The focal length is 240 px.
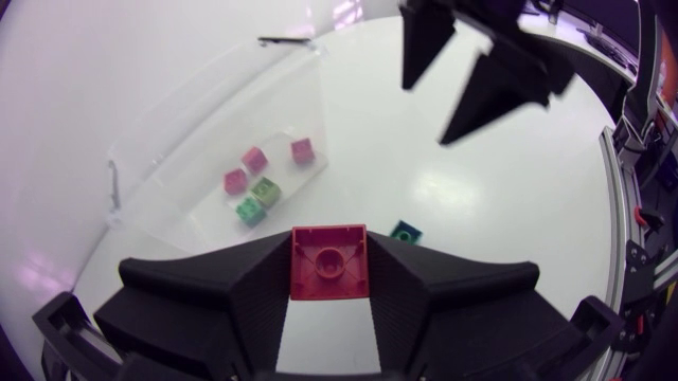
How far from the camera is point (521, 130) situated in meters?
0.320

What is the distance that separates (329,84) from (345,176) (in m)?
0.263

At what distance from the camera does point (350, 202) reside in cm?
31.3

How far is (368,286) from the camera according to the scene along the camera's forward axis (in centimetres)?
8.9

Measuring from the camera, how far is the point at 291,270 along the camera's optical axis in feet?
0.301

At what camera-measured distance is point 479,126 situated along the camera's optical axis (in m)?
0.124

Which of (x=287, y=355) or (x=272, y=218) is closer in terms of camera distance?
(x=287, y=355)

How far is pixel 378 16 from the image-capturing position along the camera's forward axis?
103.0 cm

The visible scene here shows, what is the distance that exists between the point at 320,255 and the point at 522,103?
0.138m

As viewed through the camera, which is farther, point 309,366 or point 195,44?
point 195,44

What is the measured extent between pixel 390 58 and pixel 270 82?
44.7cm

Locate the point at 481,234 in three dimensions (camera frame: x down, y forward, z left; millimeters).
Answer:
(75, 242, -185)

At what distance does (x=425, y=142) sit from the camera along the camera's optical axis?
34.9cm

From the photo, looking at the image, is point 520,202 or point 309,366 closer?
point 309,366

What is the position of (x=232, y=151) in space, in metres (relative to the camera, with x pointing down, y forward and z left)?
(-0.019, 0.212, 0.090)

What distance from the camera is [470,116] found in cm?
12.1

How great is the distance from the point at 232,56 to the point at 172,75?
250mm

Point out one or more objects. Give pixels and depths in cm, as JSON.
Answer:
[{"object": "red duplo brick", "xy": [329, 262], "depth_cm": 9.6}]
